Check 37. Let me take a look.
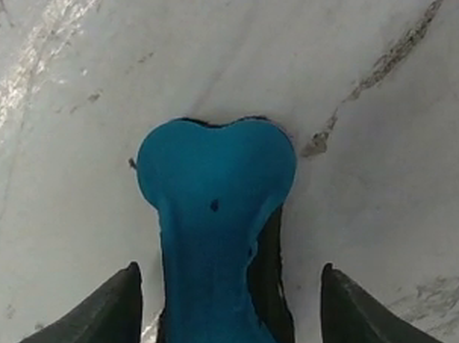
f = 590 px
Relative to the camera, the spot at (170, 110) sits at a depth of 6.1 in.
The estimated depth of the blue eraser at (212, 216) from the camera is 5.5 in.
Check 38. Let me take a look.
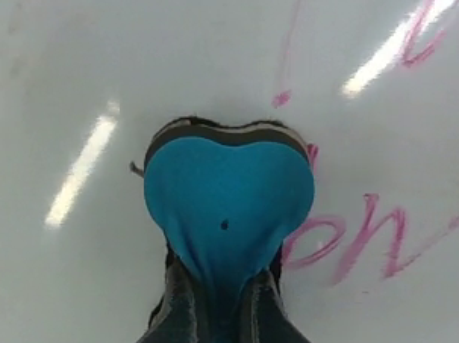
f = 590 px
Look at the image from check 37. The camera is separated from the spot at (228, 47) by 6.0 in.
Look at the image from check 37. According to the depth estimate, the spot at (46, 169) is 6.3 in from the camera.
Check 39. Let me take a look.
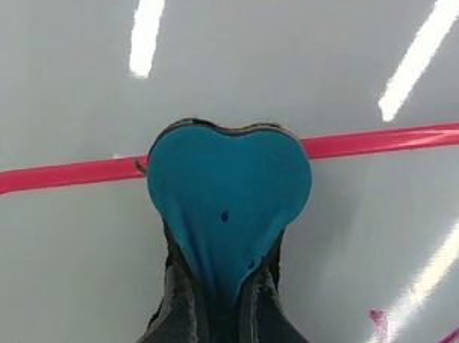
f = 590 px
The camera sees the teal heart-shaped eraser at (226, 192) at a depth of 5.0 in.
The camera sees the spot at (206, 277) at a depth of 4.9 in.
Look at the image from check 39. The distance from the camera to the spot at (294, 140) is 5.0 in.
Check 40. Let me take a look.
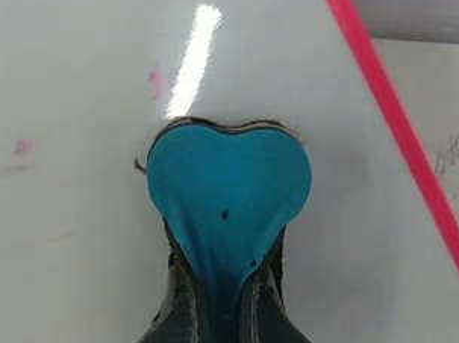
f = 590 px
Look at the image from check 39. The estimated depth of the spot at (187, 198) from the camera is 4.9 in.
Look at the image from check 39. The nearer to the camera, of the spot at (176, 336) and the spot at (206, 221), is the spot at (176, 336).
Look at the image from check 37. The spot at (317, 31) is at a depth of 5.9 in.
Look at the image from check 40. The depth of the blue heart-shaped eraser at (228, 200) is 5.2 in.
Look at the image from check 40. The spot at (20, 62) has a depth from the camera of 5.8 in.
